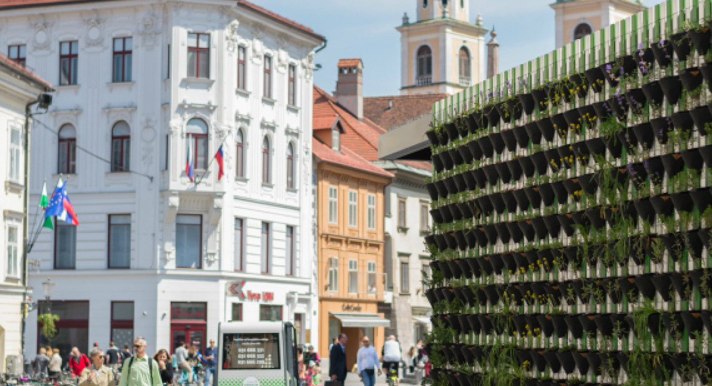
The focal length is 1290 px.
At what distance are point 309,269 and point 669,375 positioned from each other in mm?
49209

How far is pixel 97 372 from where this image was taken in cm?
1959

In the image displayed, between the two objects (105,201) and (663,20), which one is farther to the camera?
(105,201)

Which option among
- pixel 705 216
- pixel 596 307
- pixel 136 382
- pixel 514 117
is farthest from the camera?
pixel 136 382

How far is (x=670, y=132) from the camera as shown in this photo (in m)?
8.31

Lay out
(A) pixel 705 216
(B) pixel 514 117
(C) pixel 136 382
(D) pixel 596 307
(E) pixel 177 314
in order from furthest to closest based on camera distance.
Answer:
1. (E) pixel 177 314
2. (C) pixel 136 382
3. (B) pixel 514 117
4. (D) pixel 596 307
5. (A) pixel 705 216

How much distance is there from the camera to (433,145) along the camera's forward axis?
1337 cm

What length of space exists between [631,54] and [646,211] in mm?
1190

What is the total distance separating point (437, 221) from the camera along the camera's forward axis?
43.4 ft

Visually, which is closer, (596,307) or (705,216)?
(705,216)

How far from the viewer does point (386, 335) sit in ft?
222

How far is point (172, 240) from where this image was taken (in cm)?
5023

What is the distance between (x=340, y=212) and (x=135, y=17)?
16213 mm

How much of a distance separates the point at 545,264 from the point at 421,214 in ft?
203

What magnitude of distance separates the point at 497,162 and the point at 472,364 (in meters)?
1.93

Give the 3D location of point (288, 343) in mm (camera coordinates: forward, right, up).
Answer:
(22652, -1197, -2649)

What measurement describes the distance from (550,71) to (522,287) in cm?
177

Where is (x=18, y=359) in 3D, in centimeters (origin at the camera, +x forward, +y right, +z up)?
(3879, -1024, -505)

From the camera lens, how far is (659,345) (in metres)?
8.28

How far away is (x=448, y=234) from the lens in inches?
501

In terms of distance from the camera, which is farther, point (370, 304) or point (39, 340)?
point (370, 304)

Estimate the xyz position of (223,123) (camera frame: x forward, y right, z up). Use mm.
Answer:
(50815, -5268, 2742)

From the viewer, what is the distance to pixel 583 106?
964 cm
